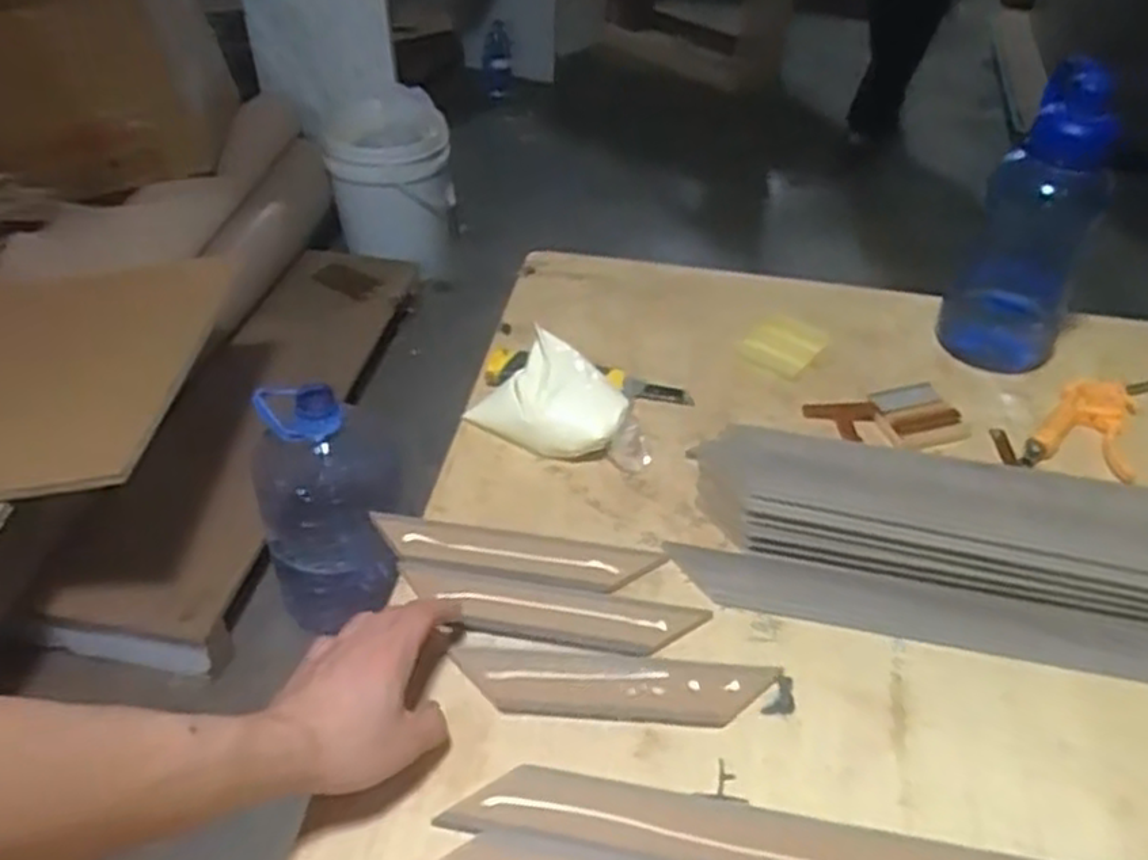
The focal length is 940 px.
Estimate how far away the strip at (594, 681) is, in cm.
62.8
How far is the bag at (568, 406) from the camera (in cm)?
81.0
